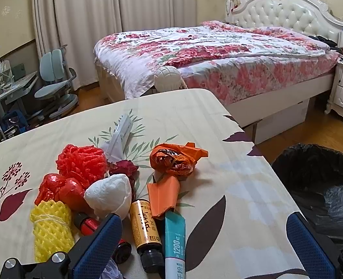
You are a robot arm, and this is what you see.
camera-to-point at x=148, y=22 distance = 2.65 m
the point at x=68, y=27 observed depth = 2.15 m
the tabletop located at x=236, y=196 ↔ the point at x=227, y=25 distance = 2.47 m
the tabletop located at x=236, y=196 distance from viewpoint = 0.21 m
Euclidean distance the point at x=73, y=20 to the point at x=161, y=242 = 2.94 m
